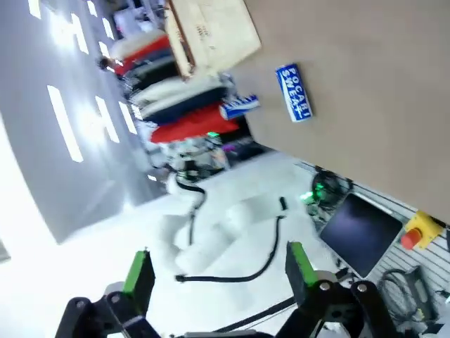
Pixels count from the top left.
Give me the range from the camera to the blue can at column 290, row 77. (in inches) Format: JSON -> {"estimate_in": 20.8}
